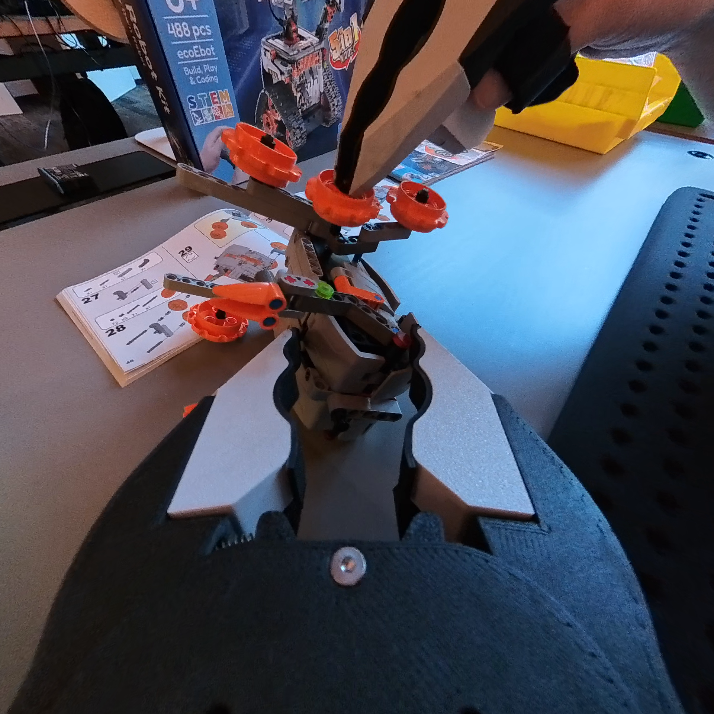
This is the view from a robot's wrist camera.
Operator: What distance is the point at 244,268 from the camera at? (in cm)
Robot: 25.9
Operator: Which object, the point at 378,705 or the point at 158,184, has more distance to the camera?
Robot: point at 158,184
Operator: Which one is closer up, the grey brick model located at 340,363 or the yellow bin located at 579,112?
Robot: grey brick model
